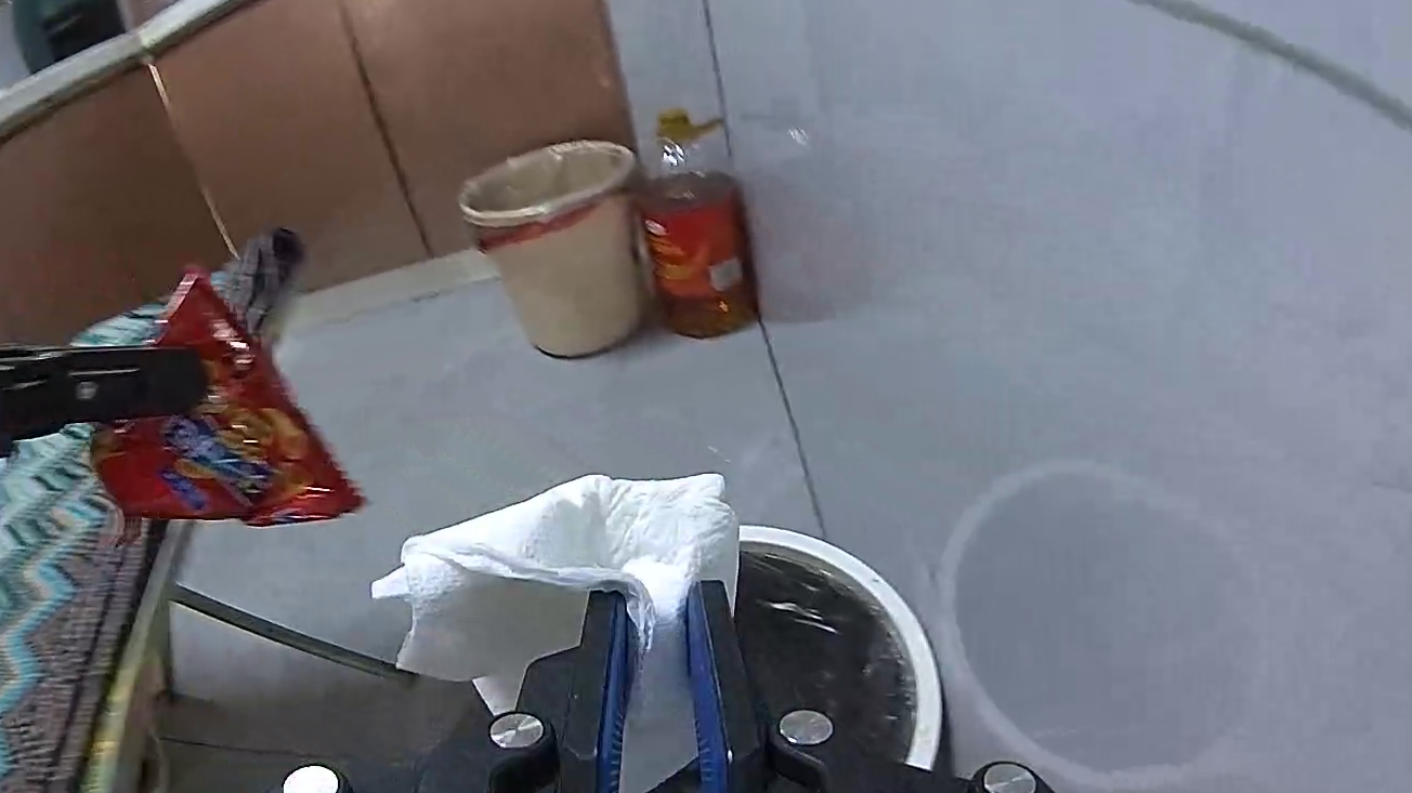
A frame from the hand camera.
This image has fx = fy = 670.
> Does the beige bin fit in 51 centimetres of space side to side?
yes
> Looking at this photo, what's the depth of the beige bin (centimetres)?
88.0
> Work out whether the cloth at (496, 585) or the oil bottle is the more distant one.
oil bottle
